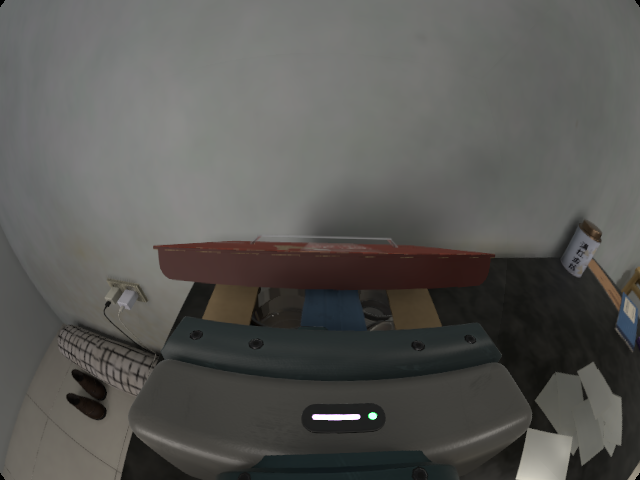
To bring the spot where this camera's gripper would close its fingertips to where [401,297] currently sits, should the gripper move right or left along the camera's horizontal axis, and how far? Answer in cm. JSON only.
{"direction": "right", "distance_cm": 6.8}

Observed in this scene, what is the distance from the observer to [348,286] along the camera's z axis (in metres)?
0.118

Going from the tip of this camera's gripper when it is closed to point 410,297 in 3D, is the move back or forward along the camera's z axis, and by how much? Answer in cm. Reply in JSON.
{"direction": "forward", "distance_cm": 4.2}

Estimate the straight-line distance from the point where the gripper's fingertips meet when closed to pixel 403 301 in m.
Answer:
0.086

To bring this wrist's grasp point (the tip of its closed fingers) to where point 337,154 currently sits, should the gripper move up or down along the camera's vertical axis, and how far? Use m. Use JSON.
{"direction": "up", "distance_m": 0.150}

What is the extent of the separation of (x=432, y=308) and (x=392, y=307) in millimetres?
39

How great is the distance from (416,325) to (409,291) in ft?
0.129

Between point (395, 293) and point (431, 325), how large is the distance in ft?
0.150

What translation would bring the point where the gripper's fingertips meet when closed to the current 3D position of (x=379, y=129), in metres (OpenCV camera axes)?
(0.082, -0.184, 0.157)

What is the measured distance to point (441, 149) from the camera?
33.0 centimetres

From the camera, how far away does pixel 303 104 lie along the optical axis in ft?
0.989

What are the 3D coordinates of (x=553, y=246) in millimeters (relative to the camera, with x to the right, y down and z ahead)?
(649, 18, 436)

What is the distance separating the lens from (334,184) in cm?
37.4

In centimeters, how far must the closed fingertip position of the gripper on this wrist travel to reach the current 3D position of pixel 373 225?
27.4

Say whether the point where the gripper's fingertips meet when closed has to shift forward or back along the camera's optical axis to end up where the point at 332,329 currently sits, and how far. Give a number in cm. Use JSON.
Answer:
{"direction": "back", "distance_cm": 7.0}

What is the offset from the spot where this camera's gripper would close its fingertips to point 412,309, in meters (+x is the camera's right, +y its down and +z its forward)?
(0.075, 0.041, 0.031)

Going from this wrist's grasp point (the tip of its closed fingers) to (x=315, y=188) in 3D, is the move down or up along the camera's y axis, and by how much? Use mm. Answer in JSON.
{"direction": "up", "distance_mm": 103}

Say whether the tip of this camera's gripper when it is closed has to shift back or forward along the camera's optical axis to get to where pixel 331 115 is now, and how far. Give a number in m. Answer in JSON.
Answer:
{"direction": "forward", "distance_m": 0.148}

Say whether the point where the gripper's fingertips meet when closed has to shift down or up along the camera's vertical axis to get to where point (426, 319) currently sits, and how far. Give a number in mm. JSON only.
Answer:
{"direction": "down", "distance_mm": 48}

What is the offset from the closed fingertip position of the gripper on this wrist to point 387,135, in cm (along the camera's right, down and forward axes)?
(9.5, -17.7, 16.2)
